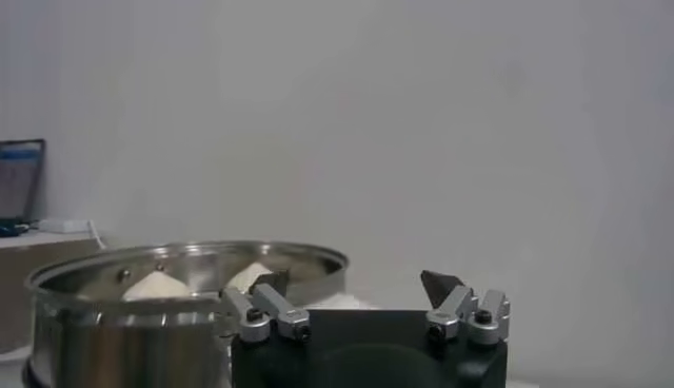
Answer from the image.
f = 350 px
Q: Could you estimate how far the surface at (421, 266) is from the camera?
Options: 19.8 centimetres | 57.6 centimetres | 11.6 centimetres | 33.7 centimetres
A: 57.6 centimetres
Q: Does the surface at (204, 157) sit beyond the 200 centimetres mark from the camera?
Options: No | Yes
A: No
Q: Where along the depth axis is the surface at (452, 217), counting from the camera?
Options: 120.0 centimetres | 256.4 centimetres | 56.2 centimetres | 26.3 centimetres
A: 56.2 centimetres
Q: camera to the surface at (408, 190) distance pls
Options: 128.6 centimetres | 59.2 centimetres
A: 59.2 centimetres
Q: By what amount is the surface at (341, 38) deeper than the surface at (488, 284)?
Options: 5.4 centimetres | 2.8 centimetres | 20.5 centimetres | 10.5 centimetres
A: 10.5 centimetres
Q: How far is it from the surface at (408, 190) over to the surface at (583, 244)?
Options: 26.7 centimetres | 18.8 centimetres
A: 26.7 centimetres
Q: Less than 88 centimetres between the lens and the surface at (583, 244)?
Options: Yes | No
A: Yes
